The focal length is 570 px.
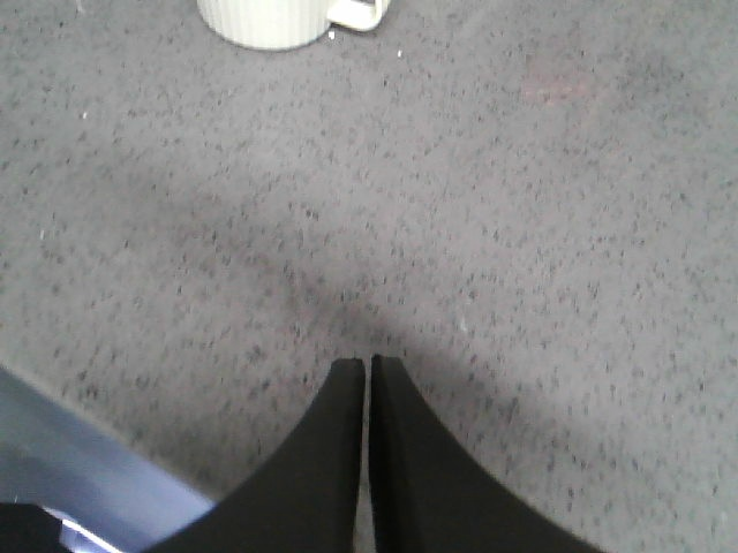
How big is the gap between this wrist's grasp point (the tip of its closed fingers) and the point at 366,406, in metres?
0.012

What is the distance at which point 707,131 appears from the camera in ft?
1.001

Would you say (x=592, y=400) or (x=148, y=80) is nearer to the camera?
(x=592, y=400)

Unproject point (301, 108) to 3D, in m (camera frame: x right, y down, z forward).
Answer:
(-0.032, -0.077, 0.284)

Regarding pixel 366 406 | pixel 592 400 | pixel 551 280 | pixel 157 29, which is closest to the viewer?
pixel 366 406

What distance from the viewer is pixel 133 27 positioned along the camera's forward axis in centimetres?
30.0

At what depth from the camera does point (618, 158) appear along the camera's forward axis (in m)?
0.290

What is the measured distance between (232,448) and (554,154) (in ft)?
0.670

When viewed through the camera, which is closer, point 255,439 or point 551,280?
point 255,439

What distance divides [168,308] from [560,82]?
0.772 feet

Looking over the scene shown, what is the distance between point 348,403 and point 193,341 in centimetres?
14.3

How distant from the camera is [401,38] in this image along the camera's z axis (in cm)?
31.6

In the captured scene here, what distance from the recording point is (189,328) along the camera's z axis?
0.223 metres

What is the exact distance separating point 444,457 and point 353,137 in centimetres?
22.2

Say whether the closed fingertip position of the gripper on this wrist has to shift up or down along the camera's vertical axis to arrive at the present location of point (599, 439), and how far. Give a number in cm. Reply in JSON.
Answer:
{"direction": "down", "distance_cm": 3.5}

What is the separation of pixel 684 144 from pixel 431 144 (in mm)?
135

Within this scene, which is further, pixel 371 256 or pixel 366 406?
pixel 371 256

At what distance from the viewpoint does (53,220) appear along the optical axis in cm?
23.9

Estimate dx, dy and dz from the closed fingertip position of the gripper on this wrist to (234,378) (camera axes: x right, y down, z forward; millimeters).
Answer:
(-52, 12, 98)

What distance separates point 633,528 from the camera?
203mm

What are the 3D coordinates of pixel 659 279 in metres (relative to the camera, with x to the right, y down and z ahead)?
(0.132, 0.007, 0.256)

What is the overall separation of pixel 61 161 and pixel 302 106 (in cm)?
11.3

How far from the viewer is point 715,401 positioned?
23.0cm

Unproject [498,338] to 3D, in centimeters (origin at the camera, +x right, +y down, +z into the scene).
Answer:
(5.5, 3.1, 23.4)

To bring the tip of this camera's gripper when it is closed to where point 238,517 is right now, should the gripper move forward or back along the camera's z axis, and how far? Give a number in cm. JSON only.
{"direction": "back", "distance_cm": 5.3}

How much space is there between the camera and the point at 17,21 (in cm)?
30.0

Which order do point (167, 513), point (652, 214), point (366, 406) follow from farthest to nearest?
point (652, 214) > point (167, 513) > point (366, 406)
